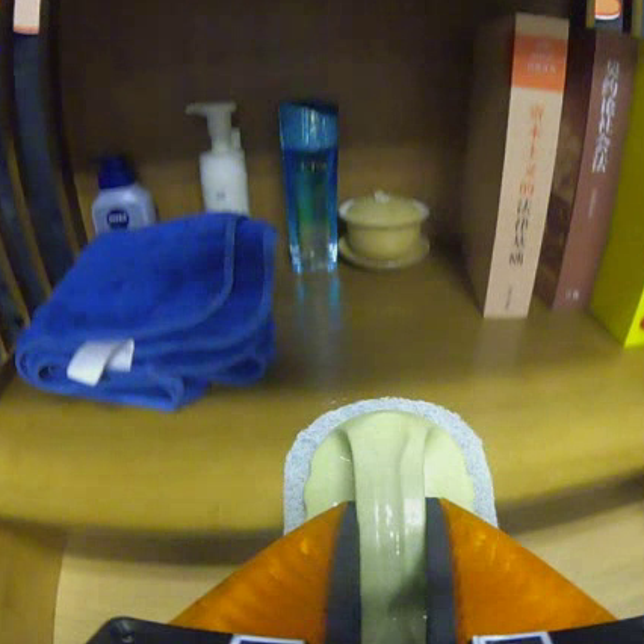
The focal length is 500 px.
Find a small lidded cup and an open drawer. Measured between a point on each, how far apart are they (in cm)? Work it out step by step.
Small lidded cup: pixel (383, 229), depth: about 45.9 cm
Open drawer: pixel (619, 551), depth: about 33.0 cm
Difference in the image plane: about 36.9 cm
Depth difference = 45.9 - 33.0 = 12.9 cm
Distance = sqrt(difference in the image plane^2 + depth difference^2) = sqrt(36.9^2 + 12.9^2) = 39.1 cm
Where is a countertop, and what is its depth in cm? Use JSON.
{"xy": [257, 445], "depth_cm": 28.8}
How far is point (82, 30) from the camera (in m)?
0.348
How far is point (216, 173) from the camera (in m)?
0.440
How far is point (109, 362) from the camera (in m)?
0.290
